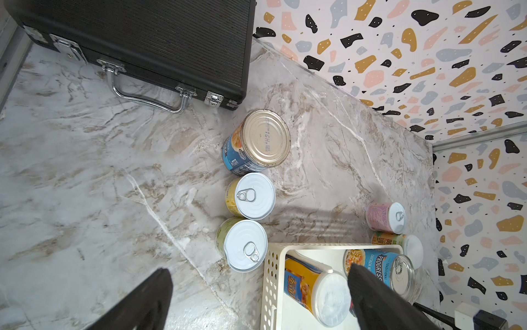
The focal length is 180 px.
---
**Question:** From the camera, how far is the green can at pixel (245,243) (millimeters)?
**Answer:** 293

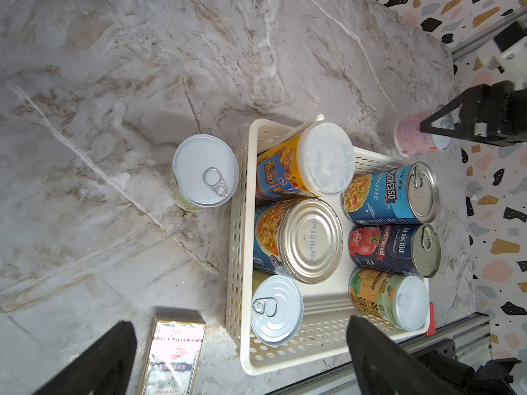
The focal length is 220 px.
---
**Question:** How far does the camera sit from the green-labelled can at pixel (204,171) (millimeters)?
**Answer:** 234

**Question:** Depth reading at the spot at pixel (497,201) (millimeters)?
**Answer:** 682

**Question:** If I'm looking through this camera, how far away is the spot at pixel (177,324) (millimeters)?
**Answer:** 240

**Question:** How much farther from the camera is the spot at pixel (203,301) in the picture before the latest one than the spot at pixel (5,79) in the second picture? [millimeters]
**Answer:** 112

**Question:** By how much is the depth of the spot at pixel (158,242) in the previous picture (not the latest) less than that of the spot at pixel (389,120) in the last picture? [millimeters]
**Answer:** 234

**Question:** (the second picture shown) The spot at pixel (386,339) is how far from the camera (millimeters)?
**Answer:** 81

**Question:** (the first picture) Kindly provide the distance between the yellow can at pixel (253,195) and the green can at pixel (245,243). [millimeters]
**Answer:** 71

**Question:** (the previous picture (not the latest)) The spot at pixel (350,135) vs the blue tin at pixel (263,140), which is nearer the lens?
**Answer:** blue tin at pixel (263,140)

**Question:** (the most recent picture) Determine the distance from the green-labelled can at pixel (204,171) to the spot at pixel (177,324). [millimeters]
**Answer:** 165

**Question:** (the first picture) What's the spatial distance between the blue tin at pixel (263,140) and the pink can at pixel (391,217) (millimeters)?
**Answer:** 404

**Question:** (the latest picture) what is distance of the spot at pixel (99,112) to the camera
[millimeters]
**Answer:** 239

